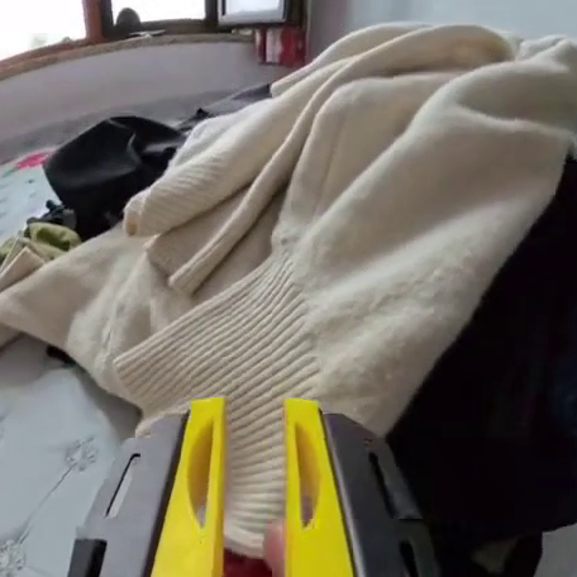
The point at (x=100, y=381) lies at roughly 28.1 centimeters from the camera.
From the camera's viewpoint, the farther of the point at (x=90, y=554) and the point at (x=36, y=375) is the point at (x=36, y=375).
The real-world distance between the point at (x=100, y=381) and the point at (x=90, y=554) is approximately 26.4 centimeters.
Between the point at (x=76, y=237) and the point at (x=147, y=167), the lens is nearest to the point at (x=147, y=167).
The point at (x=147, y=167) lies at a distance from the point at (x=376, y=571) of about 45.9 centimeters.
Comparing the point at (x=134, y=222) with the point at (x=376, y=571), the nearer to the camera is the point at (x=376, y=571).
